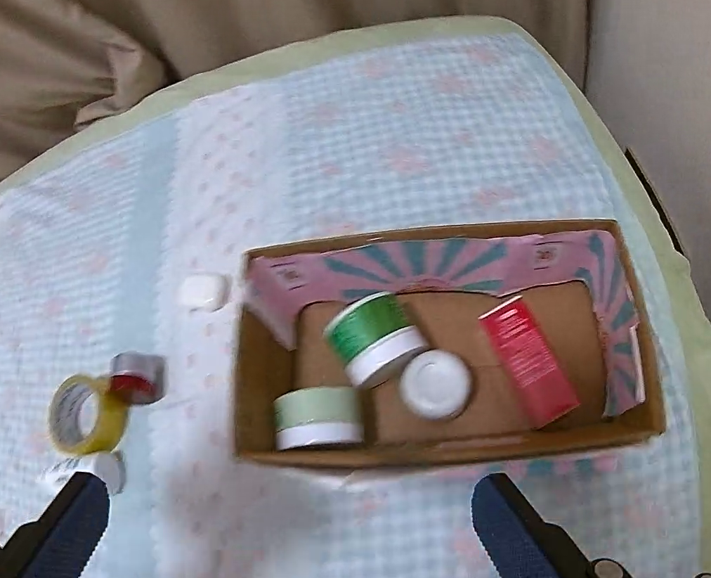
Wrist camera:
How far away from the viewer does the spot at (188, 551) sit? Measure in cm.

33.7 cm.

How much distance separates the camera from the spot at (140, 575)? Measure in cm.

32.8 cm.

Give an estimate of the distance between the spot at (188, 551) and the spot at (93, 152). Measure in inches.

26.6 in.

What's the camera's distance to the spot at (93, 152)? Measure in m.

0.646 m.

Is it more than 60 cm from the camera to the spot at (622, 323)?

No.

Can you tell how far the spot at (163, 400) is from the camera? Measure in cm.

41.6 cm.

